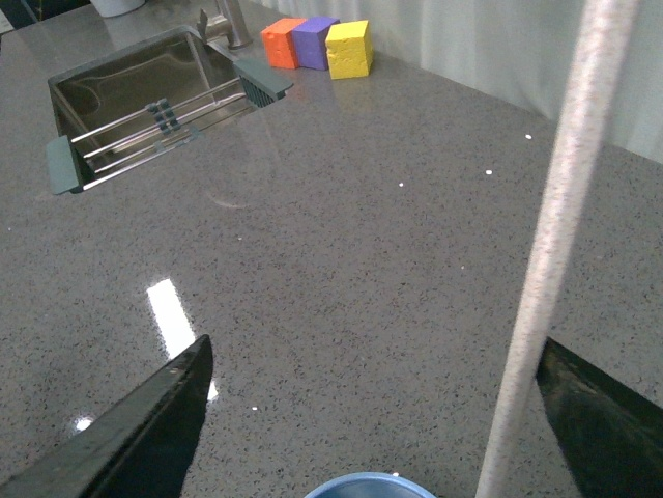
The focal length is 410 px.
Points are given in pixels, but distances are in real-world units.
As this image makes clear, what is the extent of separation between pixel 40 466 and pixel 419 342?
27.6 cm

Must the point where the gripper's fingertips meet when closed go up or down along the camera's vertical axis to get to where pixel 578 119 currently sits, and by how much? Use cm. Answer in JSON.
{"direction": "up", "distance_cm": 4.4}

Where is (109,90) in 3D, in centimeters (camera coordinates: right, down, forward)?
(-55.2, -40.4, 101.4)

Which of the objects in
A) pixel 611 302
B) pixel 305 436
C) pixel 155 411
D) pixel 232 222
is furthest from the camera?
pixel 232 222

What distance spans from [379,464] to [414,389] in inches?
2.17

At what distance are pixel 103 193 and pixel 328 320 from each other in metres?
0.397

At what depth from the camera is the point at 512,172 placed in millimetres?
427

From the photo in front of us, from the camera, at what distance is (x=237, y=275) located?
396 mm

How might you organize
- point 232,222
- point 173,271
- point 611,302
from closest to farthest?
point 611,302 → point 173,271 → point 232,222

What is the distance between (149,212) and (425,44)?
0.453m

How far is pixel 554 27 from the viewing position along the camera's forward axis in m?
0.425

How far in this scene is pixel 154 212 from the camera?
0.499m

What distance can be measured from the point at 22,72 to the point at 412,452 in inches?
52.27

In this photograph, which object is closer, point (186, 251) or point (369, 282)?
point (369, 282)

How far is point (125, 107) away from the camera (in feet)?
3.294

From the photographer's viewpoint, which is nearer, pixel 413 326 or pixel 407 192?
pixel 413 326

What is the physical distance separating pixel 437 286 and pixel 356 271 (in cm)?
7.3

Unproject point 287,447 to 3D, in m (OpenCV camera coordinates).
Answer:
(-0.030, 0.130, 0.275)

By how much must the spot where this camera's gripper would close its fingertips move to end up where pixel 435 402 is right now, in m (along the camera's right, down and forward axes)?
(0.062, 0.078, 0.177)

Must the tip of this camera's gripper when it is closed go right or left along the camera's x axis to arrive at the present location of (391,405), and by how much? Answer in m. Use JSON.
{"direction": "right", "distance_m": 0.033}

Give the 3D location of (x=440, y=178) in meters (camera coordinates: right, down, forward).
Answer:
(0.116, -0.080, 0.441)

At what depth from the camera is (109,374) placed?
34.4 cm

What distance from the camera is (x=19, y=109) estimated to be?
34.01 inches

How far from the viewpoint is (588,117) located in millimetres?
66

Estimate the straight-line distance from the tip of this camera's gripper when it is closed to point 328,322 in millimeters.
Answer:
241

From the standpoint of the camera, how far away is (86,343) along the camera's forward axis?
37.2 cm

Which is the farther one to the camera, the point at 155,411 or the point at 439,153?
the point at 439,153
